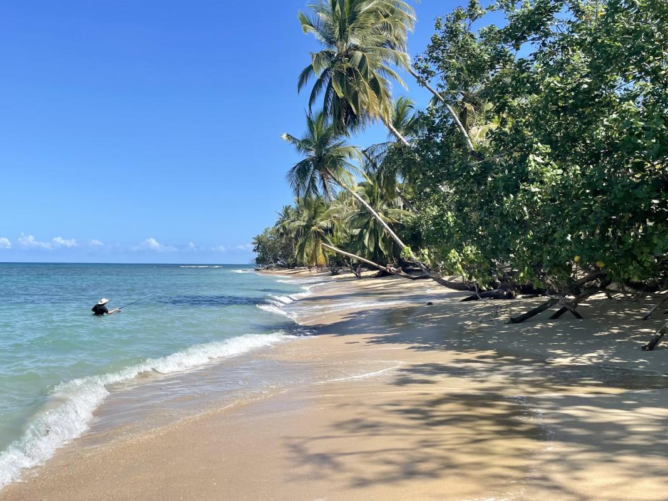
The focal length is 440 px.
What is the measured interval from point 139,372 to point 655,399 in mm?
7470

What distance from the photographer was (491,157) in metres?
10.6

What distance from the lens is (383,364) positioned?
24.2 ft

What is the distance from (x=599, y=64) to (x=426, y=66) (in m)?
5.84

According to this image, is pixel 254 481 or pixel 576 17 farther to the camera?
pixel 576 17

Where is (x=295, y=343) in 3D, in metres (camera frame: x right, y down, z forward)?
(-0.93, 2.21, 10.47)

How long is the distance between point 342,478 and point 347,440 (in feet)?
2.34

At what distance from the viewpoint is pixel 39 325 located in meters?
13.5

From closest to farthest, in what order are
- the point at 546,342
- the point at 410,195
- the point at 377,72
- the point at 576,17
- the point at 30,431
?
1. the point at 30,431
2. the point at 546,342
3. the point at 576,17
4. the point at 377,72
5. the point at 410,195

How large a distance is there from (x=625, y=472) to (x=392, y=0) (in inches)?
820

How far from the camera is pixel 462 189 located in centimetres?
1107

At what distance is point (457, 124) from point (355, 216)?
22728 millimetres

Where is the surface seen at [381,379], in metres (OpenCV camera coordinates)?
(0.66, 1.81, 6.25)

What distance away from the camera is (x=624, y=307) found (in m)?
10.5

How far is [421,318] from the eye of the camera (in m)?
12.8

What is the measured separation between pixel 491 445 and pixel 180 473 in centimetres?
250

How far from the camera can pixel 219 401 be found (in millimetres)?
5777

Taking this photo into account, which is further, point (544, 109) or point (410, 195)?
point (410, 195)

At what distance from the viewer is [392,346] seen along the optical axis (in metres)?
9.12

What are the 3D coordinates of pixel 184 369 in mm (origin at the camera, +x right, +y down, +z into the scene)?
(-2781, 2221, 8094)

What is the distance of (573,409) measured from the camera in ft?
14.1

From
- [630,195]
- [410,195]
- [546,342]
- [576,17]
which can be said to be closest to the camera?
[630,195]

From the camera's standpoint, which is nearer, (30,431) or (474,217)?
(30,431)
